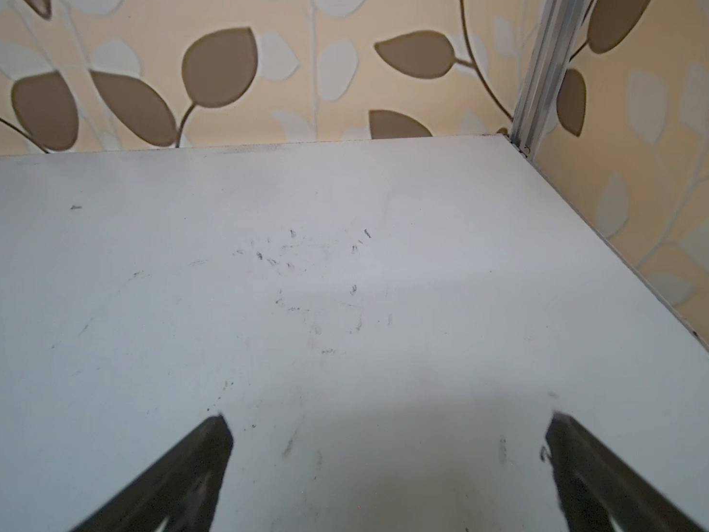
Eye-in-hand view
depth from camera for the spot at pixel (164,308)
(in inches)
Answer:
Looks like 10.2 inches.
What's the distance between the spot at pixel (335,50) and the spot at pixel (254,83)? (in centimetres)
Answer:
~11.3 centimetres
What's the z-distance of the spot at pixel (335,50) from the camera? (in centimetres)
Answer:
Approximately 40.7 centimetres.
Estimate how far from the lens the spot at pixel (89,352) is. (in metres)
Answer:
It's 0.238 metres away.
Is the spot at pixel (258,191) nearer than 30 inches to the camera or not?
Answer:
Yes.
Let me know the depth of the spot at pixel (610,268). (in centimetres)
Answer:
Depth: 26.2 centimetres.
